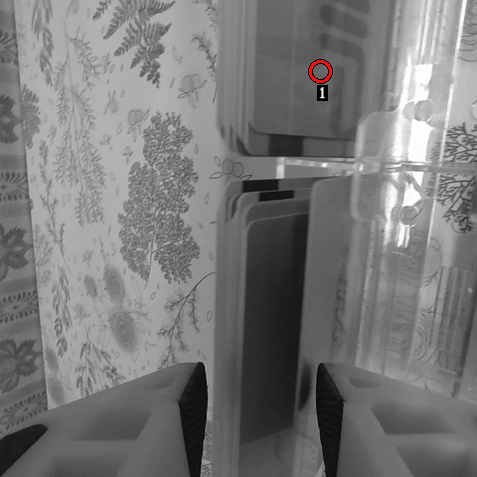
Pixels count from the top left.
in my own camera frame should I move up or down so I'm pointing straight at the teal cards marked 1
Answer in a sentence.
The answer is up.
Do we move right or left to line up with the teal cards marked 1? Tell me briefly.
Right for the teal cards marked 1.
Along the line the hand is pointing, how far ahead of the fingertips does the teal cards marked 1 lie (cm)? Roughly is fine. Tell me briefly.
Approx. 3 centimetres.
